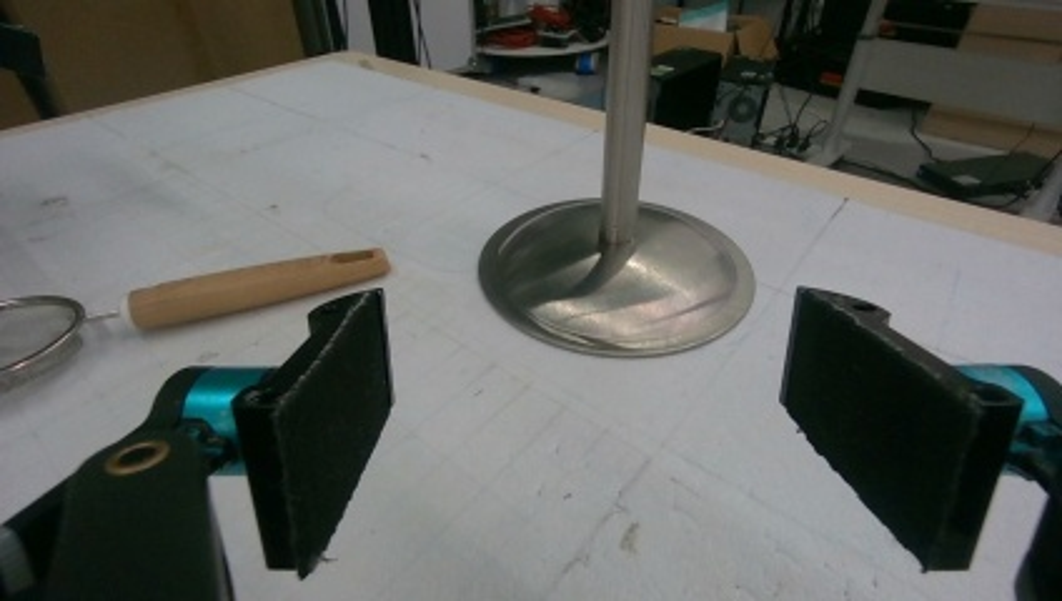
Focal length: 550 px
depth at the handle: 26.6 cm.
the handle_width: 2.0 cm.
